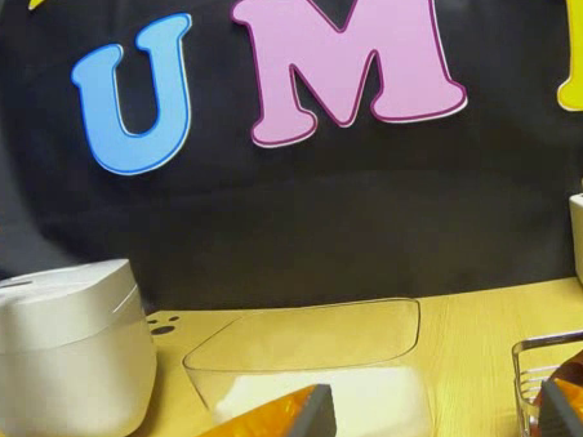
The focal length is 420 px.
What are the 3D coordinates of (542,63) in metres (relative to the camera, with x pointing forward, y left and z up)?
(0.506, -0.366, 0.276)

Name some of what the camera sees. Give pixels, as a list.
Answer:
- clear container (315, 343)
- wire chopstick holder (539, 435)
- cooker (44, 355)

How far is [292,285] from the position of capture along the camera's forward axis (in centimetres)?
79.7

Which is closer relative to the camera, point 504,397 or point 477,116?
point 504,397

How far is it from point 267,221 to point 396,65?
0.378 meters

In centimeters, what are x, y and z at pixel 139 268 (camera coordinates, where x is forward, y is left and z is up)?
(88.0, 34.6, -12.3)

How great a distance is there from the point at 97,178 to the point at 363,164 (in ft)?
1.840

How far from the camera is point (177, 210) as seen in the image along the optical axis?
80.3 cm

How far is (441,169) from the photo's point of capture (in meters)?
0.625

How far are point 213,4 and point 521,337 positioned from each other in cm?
78.4

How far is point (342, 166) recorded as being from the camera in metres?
0.676

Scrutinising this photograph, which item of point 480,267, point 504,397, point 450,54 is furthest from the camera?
point 480,267

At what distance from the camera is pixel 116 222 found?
2.768 feet

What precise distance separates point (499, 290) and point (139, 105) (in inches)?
30.82

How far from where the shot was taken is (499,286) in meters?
0.660

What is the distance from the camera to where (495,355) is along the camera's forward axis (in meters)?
0.414

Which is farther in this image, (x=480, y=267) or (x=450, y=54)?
(x=480, y=267)

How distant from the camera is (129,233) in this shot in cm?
85.0
